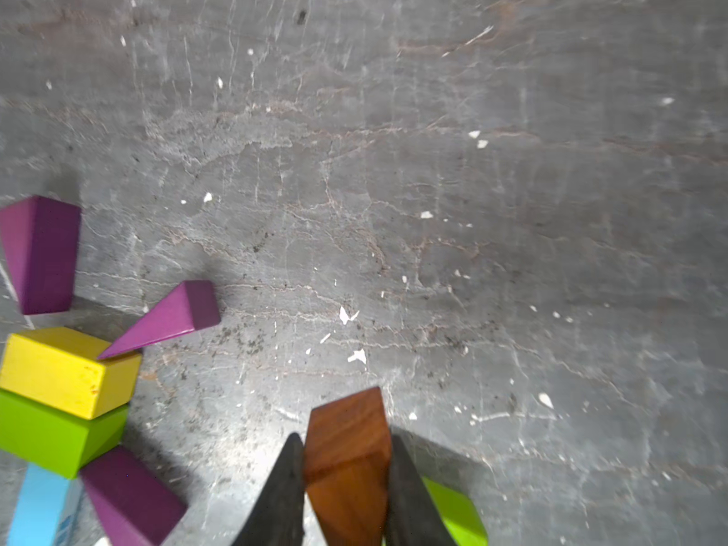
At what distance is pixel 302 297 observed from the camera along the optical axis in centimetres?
18.6

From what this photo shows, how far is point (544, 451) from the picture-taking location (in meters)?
0.18

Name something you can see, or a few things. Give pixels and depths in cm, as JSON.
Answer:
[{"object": "red-brown wooden wedge", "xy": [350, 478], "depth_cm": 8.0}]

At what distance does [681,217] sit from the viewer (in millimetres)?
184

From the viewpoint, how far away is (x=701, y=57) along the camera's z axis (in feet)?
0.61

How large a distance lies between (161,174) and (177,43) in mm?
80

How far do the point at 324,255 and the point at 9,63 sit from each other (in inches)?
9.63

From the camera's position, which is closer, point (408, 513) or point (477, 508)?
point (408, 513)

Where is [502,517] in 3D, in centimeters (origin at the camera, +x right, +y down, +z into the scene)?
(8.0, 13.3, 18.2)

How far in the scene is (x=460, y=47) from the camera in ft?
0.62

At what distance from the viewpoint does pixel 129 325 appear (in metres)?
0.19

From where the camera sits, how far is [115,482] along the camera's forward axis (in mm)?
166

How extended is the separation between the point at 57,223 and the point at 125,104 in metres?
0.08

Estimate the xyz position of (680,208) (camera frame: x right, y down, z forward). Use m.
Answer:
(0.181, -0.035, 0.184)

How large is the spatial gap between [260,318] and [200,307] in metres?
0.03

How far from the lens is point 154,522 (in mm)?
164
